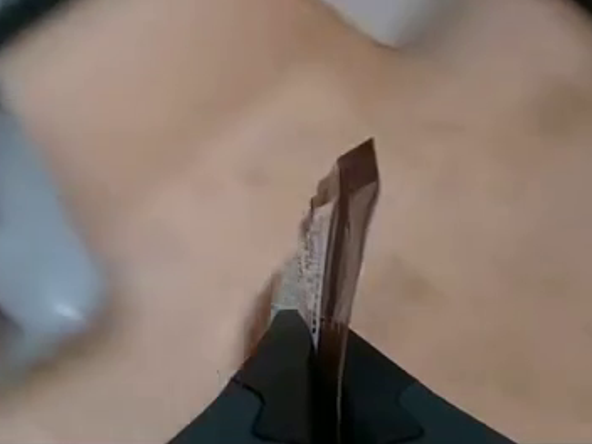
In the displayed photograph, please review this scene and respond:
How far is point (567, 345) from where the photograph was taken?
403 millimetres

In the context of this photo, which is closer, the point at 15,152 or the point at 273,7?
the point at 15,152

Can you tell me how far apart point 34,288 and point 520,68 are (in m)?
0.41

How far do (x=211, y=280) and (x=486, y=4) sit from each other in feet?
1.09

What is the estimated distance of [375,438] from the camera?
0.06m

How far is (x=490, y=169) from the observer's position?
0.44 meters

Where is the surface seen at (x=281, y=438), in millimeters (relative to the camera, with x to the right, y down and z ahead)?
(-2, 24, 59)

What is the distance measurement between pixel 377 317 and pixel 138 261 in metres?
0.17

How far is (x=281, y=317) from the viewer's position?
10.1cm

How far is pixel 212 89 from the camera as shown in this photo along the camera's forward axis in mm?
411

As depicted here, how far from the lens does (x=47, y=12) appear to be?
399 millimetres

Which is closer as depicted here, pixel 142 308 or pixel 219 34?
pixel 142 308

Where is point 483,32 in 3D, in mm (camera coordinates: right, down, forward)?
(154, -157, 474)

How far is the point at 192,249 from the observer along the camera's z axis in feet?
1.22

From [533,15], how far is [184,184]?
334 millimetres

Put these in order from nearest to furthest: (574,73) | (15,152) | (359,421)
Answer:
(359,421), (15,152), (574,73)

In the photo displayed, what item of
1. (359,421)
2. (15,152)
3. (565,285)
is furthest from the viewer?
(565,285)

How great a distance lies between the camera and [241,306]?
36.5 cm

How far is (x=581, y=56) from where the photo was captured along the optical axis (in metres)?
0.48

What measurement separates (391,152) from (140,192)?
189 millimetres

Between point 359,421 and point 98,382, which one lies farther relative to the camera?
point 98,382

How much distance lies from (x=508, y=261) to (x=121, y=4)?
352mm

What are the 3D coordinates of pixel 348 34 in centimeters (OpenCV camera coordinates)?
(4.1, -15.0, 44.9)
